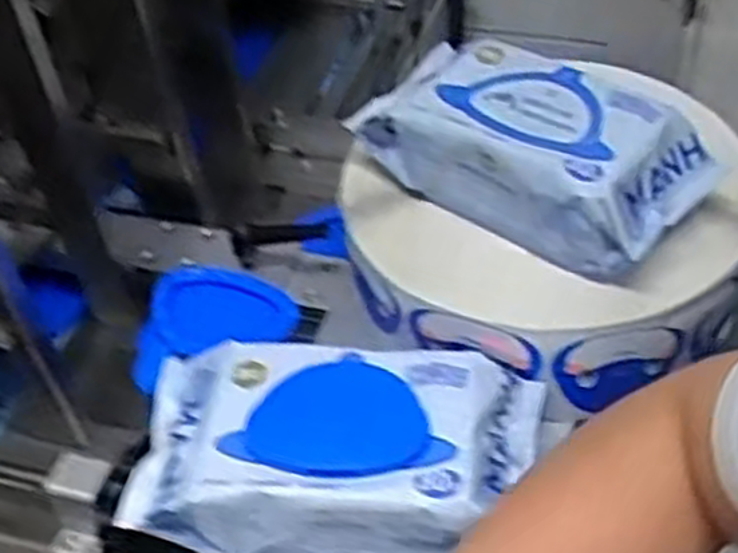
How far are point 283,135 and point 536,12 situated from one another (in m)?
0.563

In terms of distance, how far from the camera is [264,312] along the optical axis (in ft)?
2.202

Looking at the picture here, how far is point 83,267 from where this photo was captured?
2.473ft

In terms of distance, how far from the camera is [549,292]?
0.592 meters

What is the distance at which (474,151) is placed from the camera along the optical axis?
0.595 m

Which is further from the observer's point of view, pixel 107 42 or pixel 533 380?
pixel 107 42

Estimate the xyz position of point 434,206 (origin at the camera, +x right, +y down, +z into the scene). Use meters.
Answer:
(0.043, -0.045, 0.651)

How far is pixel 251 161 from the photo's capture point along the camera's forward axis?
2.884 ft

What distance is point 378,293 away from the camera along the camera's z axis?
635 mm

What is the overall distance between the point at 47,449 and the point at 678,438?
17.82 inches

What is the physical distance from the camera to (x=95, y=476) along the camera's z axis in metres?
0.610

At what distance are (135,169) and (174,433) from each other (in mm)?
293

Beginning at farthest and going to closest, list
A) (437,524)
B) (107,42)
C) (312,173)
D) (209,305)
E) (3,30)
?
(312,173) → (107,42) → (209,305) → (3,30) → (437,524)

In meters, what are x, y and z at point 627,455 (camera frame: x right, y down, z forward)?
(0.114, 0.079, 0.436)

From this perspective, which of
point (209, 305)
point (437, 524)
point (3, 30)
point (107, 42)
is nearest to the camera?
point (437, 524)

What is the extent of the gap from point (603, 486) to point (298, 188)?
50.9cm

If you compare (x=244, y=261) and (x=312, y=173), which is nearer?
(x=244, y=261)

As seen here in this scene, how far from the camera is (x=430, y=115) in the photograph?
611mm

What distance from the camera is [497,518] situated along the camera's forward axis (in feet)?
1.473

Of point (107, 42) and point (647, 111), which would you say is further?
point (107, 42)

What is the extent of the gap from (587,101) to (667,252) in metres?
0.105

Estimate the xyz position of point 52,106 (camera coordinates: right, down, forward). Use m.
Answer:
(-0.182, -0.099, 0.597)

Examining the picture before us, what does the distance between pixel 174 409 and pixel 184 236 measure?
0.675 feet
